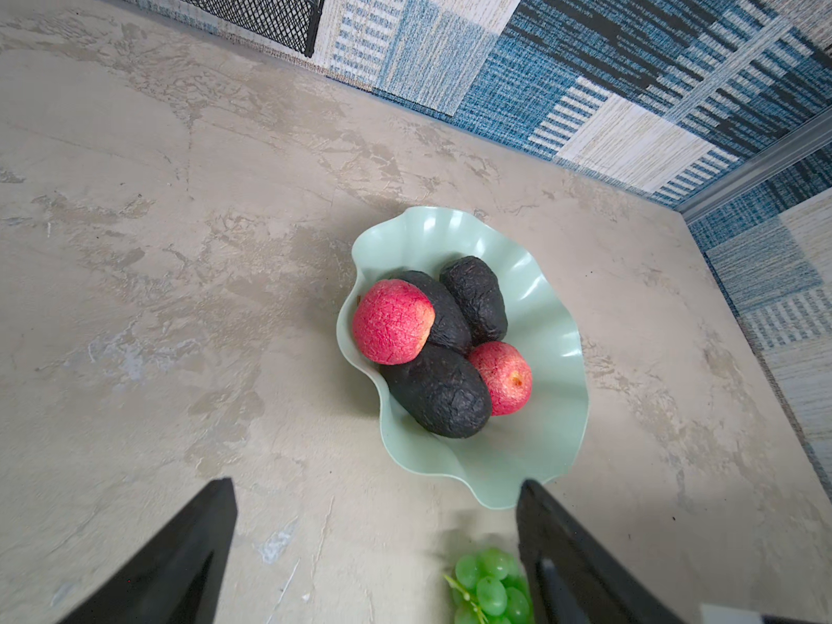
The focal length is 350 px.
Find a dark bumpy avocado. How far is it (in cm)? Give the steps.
Position in the image: (439, 388)
Edges: (412, 415), (468, 361)
Size in pixels = √((468 - 412)² + (415 - 361)²) = 78 px
Physical size ≈ 5.7 cm
Depth = focal length × physical size / size in pixels = 350 × 5.7 / 78 = 25.6 cm
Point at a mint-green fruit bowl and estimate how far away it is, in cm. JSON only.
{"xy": [526, 445], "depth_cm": 28.7}
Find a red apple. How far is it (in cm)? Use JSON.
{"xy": [502, 366], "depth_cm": 29.1}
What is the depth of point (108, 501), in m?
0.201
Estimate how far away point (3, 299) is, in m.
0.223
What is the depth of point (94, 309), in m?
0.240
